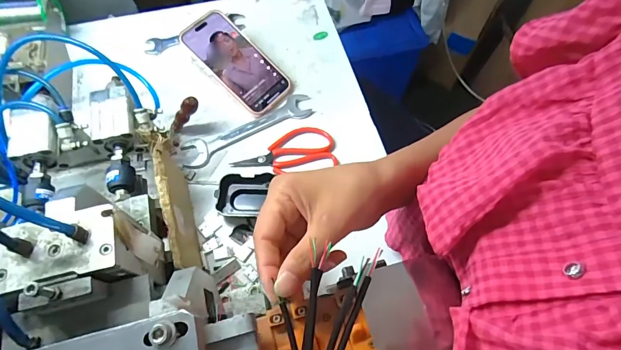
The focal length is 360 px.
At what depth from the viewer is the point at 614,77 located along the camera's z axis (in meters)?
0.207

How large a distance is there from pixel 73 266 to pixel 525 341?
251 millimetres

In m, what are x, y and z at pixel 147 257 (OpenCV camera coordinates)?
(-0.118, 0.060, 0.261)

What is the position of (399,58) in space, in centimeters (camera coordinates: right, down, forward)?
(25.9, -33.7, 104.4)

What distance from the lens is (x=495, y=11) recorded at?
1.016 m

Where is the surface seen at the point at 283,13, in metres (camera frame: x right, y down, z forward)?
(-0.042, -0.255, 0.567)

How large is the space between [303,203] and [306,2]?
440 mm

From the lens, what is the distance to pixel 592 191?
0.189 meters

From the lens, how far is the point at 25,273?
0.214 meters

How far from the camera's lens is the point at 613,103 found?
196 millimetres

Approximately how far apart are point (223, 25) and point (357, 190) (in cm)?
35.6

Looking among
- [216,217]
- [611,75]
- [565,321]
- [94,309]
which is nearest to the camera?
[565,321]

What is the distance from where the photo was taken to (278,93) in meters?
0.488

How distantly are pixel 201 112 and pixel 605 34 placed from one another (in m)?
0.415

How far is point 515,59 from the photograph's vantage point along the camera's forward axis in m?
0.253

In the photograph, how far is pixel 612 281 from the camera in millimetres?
167

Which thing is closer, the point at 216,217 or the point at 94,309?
the point at 94,309

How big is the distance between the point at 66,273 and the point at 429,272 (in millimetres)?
251

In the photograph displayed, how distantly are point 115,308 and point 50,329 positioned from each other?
39 mm

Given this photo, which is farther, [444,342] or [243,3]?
[243,3]

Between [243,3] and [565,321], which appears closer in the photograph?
[565,321]

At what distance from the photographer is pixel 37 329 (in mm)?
225

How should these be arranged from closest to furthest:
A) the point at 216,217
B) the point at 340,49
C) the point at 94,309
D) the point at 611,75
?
the point at 611,75, the point at 94,309, the point at 216,217, the point at 340,49
